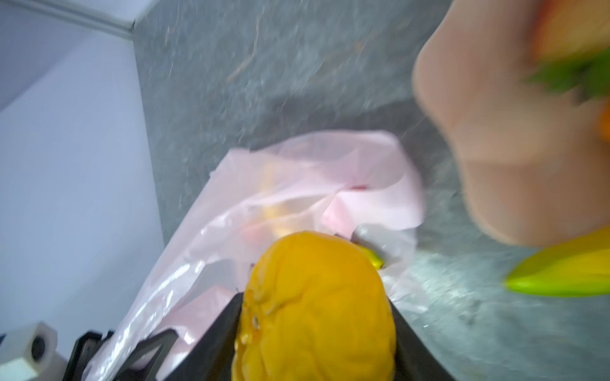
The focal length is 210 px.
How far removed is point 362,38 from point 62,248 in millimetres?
786

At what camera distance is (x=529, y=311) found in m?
0.176

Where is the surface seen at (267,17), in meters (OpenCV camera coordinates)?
(-0.056, -0.211, 0.291)

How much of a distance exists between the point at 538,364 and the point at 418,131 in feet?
0.680

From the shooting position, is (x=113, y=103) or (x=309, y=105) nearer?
(x=309, y=105)

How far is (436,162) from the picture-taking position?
0.653 ft

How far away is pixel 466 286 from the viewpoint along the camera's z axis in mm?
199

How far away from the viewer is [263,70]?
0.309m

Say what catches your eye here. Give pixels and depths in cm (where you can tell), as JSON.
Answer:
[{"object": "fruit", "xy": [314, 310], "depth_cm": 6.1}, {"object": "bag", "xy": [297, 184]}]

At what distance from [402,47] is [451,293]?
0.741 ft

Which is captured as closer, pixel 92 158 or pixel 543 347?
pixel 543 347

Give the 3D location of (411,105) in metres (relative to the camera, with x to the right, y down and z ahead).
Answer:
(0.098, -0.070, 0.204)

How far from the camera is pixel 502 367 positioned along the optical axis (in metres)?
0.192

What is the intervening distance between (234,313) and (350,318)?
0.043 meters

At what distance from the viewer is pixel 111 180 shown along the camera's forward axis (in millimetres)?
589

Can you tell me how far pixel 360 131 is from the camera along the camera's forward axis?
0.237m

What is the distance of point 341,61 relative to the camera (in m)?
0.238

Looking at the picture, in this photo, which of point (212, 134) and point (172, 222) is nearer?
point (212, 134)
